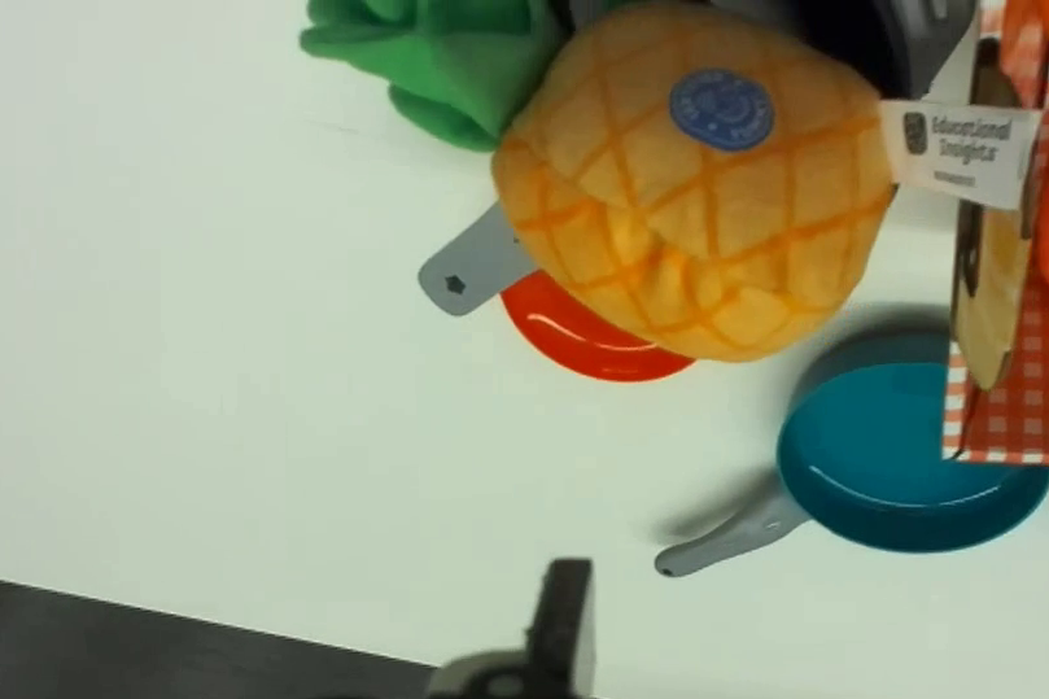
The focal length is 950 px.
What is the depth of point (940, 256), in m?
0.361
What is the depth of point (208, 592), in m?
0.657
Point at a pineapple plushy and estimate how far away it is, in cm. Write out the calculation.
Position in the image: (690, 164)
Edges: (533, 96), (865, 262)
Size in the image = sqrt((865 - 533)^2 + (262 - 96)^2) = 371 px
Actual size ≈ 8.9 cm
Depth = focal length * actual size / size in the image = 950 * 8.9 / 371 = 22.8 cm
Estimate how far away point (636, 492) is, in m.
0.491
